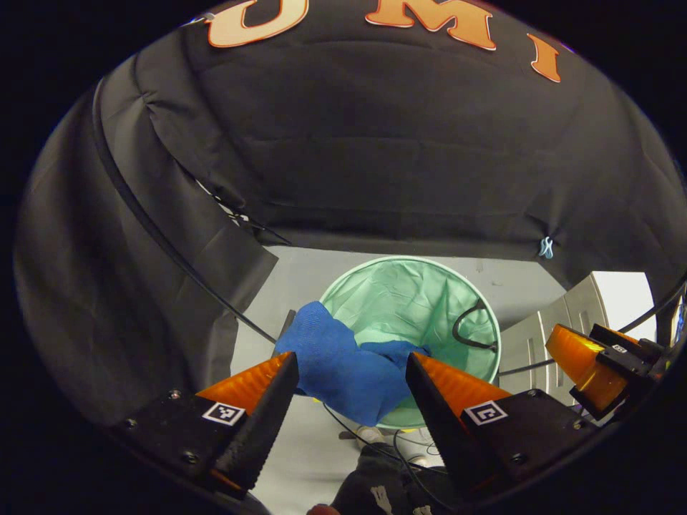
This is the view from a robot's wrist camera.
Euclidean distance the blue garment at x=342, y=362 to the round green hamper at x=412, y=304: 33.7 cm
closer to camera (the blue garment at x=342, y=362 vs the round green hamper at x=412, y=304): the blue garment
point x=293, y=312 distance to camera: 85.1 cm
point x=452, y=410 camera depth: 6.8 cm
